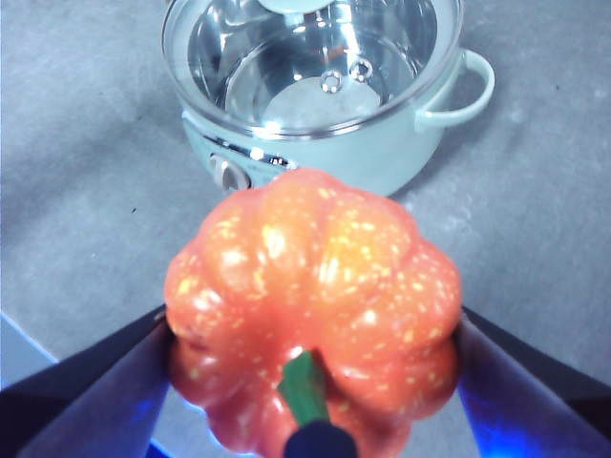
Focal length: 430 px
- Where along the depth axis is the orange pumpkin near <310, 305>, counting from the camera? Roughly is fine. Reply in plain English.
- I'd estimate 95 mm.
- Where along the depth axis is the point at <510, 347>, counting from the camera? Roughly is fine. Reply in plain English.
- I'd estimate 101 mm.
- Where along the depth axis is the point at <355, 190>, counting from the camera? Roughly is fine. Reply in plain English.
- I'd estimate 111 mm.
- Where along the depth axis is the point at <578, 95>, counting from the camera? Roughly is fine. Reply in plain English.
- I'd estimate 451 mm.
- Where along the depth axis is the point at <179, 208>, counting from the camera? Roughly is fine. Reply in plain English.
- I'd estimate 447 mm.
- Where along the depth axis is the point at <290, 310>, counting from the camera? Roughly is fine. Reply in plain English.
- I'd estimate 96 mm.
